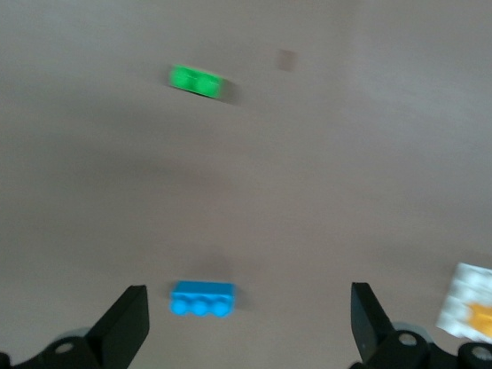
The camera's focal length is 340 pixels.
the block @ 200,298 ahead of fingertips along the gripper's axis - 37 centimeters
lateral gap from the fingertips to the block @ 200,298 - 11 centimeters to the left
